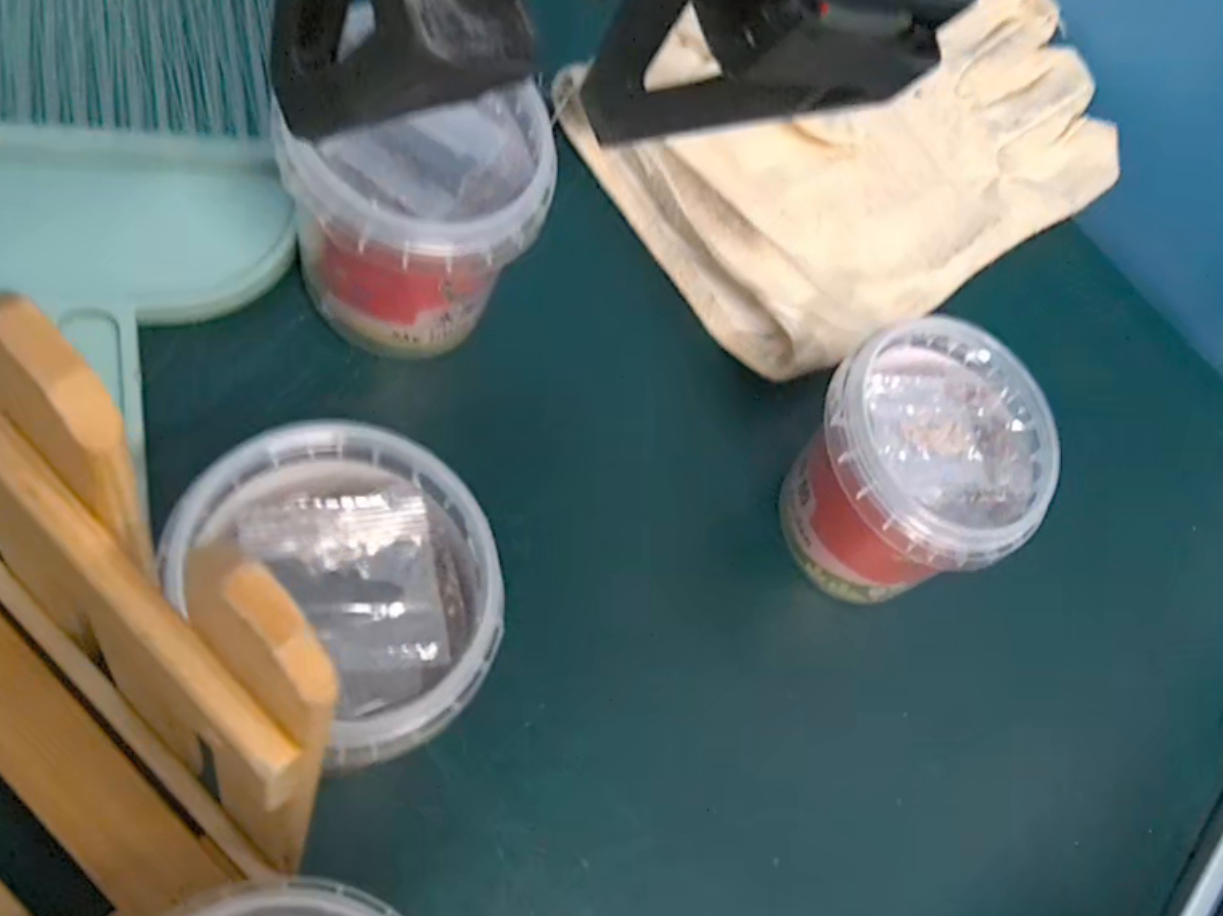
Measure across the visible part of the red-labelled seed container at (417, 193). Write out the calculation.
True size ≈ 6.7 cm
Edges: (300, 254), (547, 205)
Size in pixels = √((547 − 300)² + (254 − 205)²) = 252 px
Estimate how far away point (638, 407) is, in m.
0.34
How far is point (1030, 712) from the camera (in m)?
0.35
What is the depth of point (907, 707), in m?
0.34
